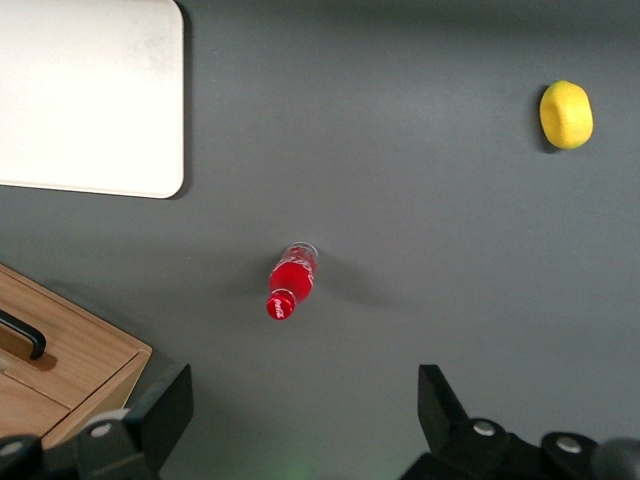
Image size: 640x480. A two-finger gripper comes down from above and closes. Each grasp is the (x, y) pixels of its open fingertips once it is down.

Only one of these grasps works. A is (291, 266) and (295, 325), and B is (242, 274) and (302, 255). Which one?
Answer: A

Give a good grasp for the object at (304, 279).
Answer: [[265, 283], [307, 301]]

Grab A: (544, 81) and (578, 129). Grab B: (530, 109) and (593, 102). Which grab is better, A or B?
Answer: B

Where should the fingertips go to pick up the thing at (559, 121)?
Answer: [[542, 144], [583, 85]]

